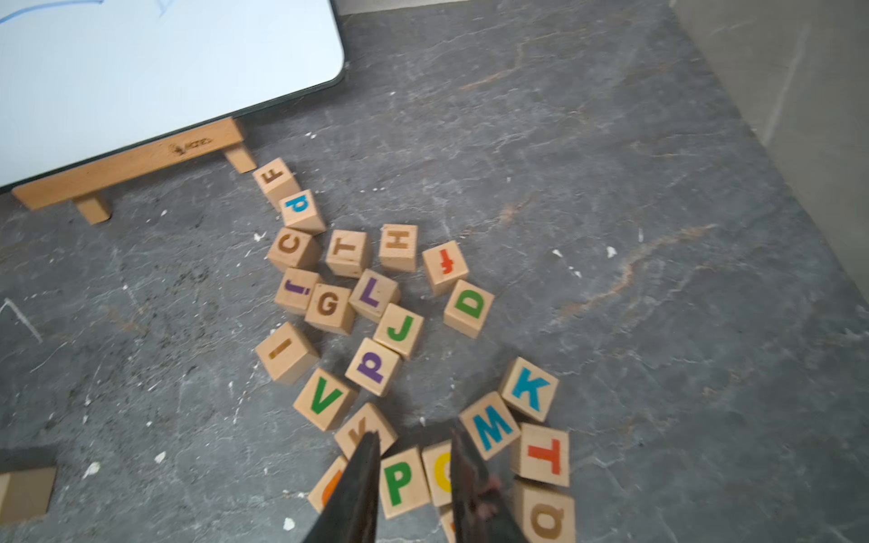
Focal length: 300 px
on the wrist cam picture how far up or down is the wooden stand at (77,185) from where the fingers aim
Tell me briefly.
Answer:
Just 1.3 inches up.
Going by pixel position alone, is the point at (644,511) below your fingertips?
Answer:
Yes.
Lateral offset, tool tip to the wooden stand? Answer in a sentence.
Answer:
It's 11.9 inches left.
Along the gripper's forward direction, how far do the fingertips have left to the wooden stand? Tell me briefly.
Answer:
About 8.1 inches, forward only.
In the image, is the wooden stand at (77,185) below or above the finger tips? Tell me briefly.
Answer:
The wooden stand at (77,185) appears above the finger tips in the image.
